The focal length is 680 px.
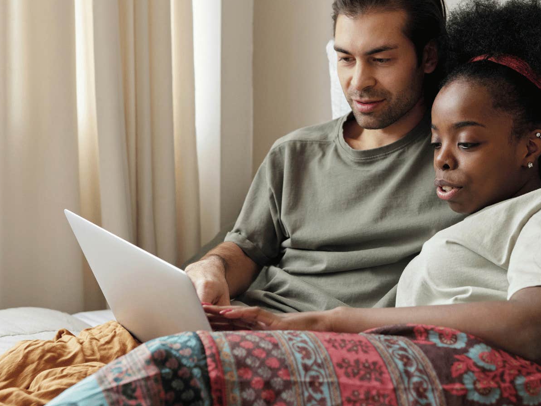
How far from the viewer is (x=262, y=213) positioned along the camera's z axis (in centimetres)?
146

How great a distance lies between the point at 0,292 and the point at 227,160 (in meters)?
0.76

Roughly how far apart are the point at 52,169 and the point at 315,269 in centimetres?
83

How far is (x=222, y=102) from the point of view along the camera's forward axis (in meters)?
2.08

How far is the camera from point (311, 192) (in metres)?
1.40

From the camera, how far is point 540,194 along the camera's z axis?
97 centimetres

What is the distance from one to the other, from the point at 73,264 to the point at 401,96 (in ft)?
3.37

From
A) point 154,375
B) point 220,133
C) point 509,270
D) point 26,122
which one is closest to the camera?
point 154,375

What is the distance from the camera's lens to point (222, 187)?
2.12m

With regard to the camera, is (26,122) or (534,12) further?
(26,122)

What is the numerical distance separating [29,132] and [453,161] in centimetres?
115

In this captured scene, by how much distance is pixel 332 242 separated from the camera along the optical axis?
1328 mm

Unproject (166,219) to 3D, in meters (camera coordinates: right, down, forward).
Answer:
(-0.30, 0.05, 2.00)

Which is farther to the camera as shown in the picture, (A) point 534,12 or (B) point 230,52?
(B) point 230,52

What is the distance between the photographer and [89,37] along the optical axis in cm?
185

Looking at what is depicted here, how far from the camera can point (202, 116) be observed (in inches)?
84.0

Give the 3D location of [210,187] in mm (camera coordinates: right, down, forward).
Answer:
(-186, -48, 2125)

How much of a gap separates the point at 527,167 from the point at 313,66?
99cm

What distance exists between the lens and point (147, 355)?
0.71 m

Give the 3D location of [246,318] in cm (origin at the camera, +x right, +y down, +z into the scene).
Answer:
(-3, 17, 99)

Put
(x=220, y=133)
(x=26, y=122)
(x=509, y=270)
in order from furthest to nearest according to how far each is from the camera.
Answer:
(x=220, y=133) > (x=26, y=122) > (x=509, y=270)

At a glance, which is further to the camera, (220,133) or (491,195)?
(220,133)

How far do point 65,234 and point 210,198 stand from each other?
18.7 inches
